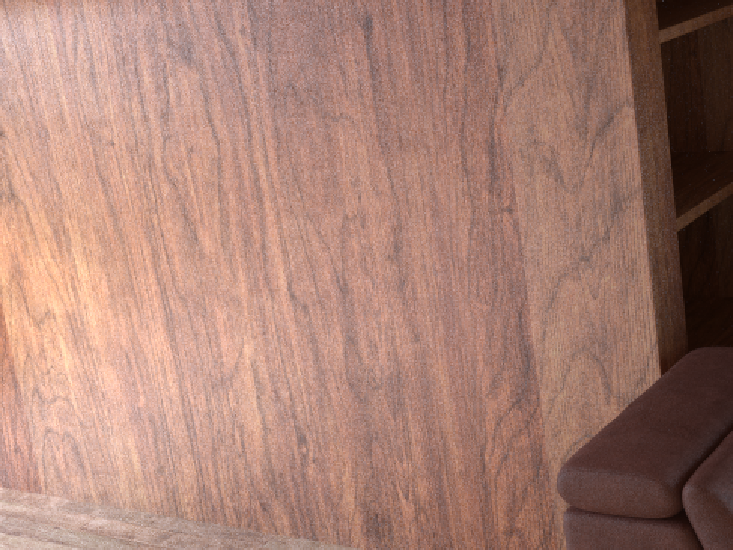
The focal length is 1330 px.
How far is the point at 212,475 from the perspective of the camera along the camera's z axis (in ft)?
11.4

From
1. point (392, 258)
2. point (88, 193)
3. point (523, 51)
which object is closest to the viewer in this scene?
point (523, 51)

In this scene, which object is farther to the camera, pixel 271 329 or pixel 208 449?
pixel 208 449

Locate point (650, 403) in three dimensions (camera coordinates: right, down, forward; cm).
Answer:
(50, 23, 237)

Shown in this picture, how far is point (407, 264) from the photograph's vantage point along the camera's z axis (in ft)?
9.61

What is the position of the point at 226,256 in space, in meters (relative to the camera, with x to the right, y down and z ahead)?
(-0.34, -0.04, 3.22)

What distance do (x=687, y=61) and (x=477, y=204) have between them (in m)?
0.87

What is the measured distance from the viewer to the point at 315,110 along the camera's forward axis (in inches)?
116

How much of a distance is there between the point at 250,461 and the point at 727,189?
4.39 feet

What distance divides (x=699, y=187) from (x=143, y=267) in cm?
138

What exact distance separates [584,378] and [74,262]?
1471mm

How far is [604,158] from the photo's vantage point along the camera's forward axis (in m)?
2.60

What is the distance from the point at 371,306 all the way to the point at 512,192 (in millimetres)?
472

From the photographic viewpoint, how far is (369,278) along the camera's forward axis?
3000 mm

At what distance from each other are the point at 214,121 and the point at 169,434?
0.89 metres

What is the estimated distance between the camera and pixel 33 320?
146 inches

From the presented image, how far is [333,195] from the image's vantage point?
299 cm

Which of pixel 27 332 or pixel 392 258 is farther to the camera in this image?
pixel 27 332

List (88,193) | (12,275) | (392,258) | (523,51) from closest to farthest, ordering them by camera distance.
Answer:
(523,51) → (392,258) → (88,193) → (12,275)

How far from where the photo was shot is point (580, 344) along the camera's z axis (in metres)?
2.75

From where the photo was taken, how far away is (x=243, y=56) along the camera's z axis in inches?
119

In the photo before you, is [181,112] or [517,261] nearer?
[517,261]

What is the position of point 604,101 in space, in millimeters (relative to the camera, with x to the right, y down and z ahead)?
(453, -330, 2567)
